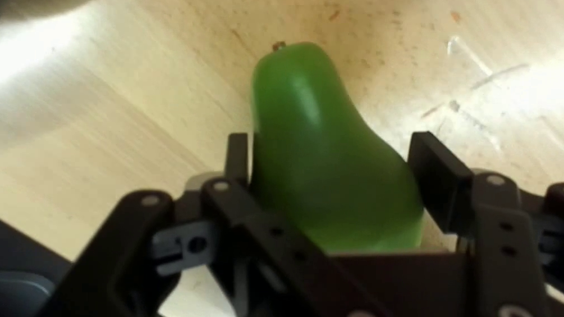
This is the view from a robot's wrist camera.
Operator: Looking at this photo, what's the depth of the green pear-shaped toy at (311, 110)? Reply in plain English.
Robot: Somewhere near 14.9 centimetres.
Operator: Roughly how far is the spot at pixel (400, 125) from the green pear-shaped toy at (311, 110) in the actual scene? Reply in plain English.
Robot: Best guess: 7.1 centimetres.
Operator: Depth-wise, how much farther is the spot at pixel (184, 311) than the spot at pixel (400, 125)? Reply in plain English.
Robot: Roughly 8.8 centimetres farther from the camera.
